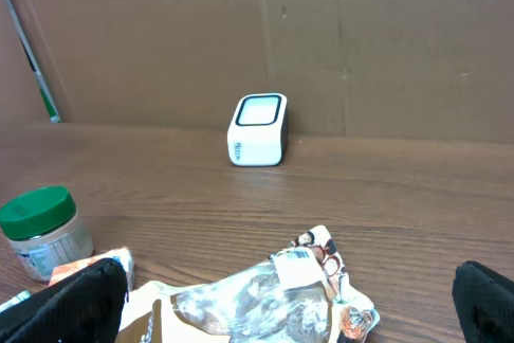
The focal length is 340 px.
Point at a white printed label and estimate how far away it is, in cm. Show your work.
Pixel: (298, 268)
Edges: (278, 273), (316, 261)
Apparent span = √((316 - 278)² + (273 - 261)²) = 40 px
Physical span ≈ 3.6 cm
Distance = focal length × physical span / apparent span = 340 × 3.6 / 40 = 30.6 cm
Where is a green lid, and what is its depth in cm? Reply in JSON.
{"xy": [42, 209], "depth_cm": 34.6}
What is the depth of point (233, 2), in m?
0.624
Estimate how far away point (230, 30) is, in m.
0.651
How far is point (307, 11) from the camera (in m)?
0.579
